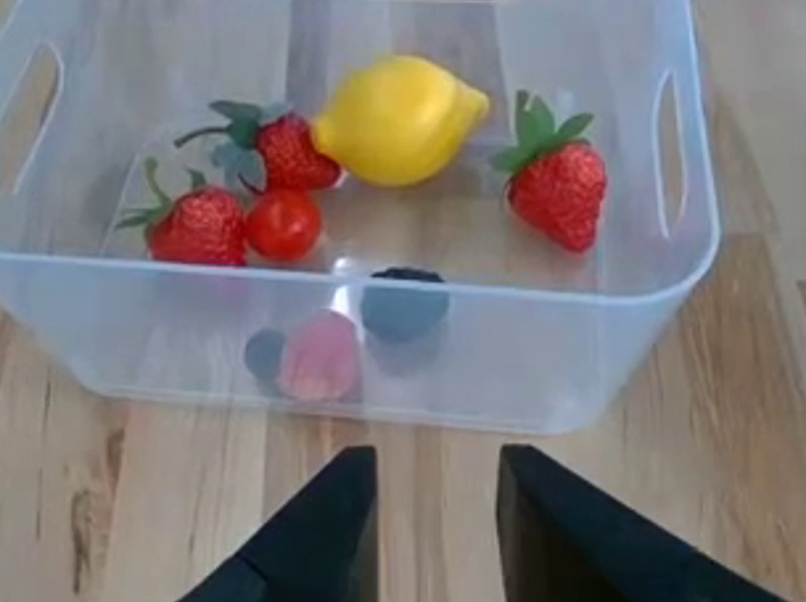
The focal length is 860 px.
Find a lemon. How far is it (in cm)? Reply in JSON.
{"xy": [400, 122], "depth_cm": 27.6}
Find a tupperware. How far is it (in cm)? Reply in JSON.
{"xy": [329, 201], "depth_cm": 31.5}
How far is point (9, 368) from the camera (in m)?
0.281
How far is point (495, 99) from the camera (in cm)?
34.2
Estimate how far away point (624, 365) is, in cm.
22.8
